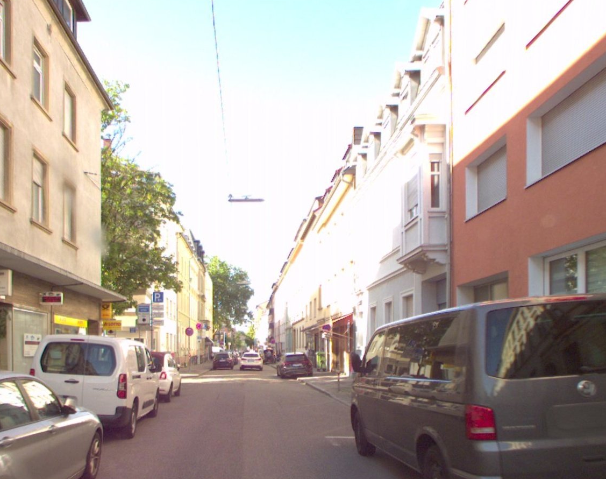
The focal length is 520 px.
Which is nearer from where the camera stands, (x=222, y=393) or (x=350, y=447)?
(x=350, y=447)

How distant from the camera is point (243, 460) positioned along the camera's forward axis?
667 cm

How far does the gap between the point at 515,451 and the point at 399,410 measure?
5.17ft

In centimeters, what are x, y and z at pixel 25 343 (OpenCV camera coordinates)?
(-777, 279, 1349)

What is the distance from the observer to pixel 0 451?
309 centimetres

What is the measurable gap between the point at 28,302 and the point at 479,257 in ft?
39.0

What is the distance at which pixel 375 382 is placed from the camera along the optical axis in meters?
6.53

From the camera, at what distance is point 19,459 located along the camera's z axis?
357 cm

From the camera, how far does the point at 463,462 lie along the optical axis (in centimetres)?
416

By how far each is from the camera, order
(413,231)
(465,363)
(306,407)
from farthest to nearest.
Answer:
(413,231) > (306,407) > (465,363)

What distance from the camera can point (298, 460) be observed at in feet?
22.4

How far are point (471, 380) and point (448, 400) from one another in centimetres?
37

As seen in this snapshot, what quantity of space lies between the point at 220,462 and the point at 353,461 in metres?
1.86

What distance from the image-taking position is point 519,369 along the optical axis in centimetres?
437

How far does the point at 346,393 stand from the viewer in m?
17.6

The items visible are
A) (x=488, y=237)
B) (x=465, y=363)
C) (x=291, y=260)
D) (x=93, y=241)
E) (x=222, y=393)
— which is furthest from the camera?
(x=291, y=260)

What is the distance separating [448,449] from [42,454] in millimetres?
3525

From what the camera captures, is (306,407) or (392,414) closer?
(392,414)

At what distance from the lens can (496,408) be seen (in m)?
4.15

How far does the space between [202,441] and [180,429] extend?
57.5 inches

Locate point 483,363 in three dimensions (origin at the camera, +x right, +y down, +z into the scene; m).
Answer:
(1.45, 1.01, 4.35)

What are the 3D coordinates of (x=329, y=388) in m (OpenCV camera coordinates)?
(0.98, 5.66, 19.60)

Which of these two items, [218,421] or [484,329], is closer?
[484,329]
